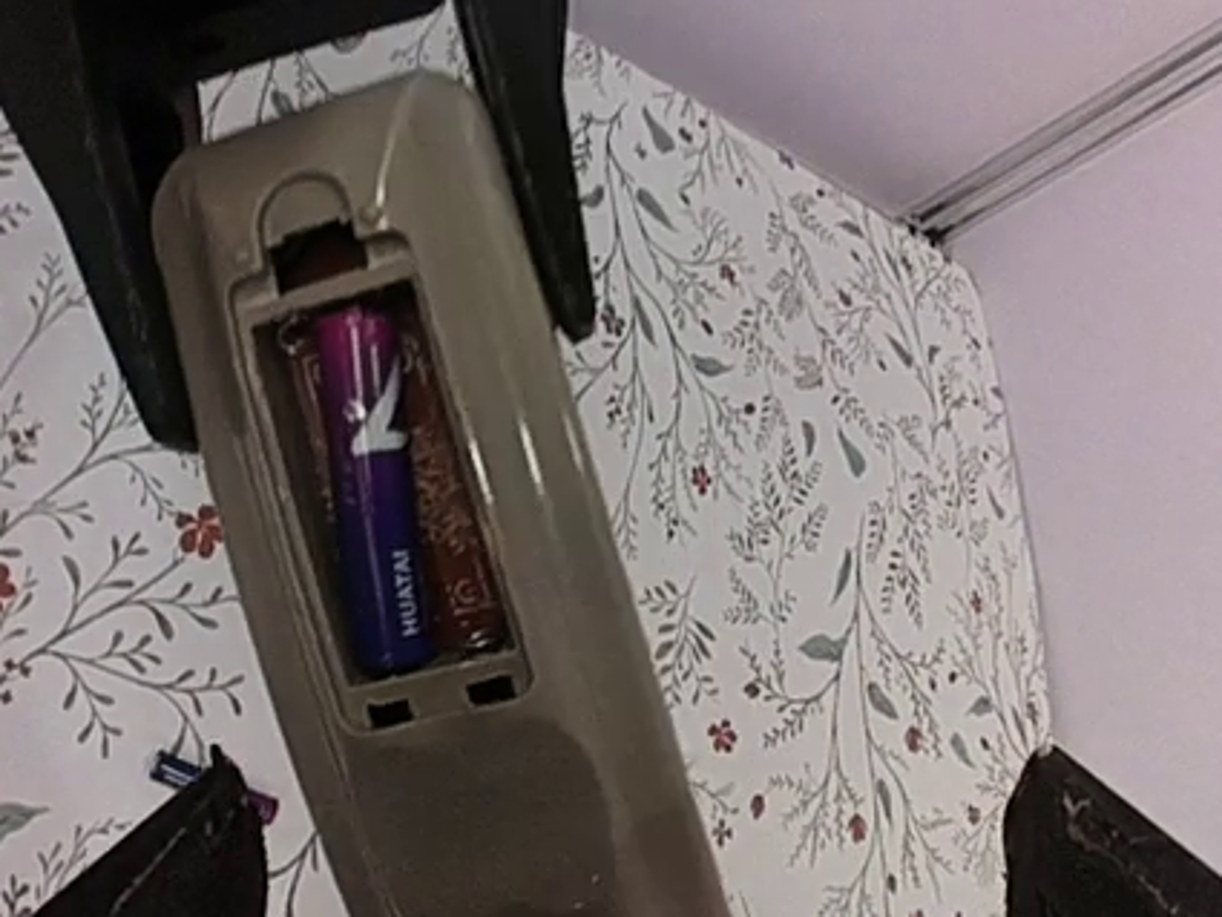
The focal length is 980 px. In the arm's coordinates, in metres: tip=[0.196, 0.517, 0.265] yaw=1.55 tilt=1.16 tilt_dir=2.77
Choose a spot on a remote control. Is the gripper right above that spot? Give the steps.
Remote control: pixel (449, 671)
Where the gripper would land: (569, 823)
Offset right in the image ≈ -0.013 m
Offset up in the image ≈ 0.018 m
Image right, in the arm's axes = (cos(yaw), sin(yaw)) = (cos(1.55), sin(1.55)) = (0.021, 1.000)
Image up, in the arm's axes = (-sin(yaw), cos(yaw)) = (-1.000, 0.021)
Move = offset right × image right + offset up × image up = -0.013 × (0.021, 1.000) + 0.018 × (-1.000, 0.021) = (-0.018, -0.013) m
New position = tip + move = (0.196, 0.517) + (-0.018, -0.013) = (0.178, 0.504) m
Length of the move = √((-0.018)² + (-0.013)²) = 0.022 m
Lined up (within 0.02 m)? 0.022 ≥ 0.02, so no
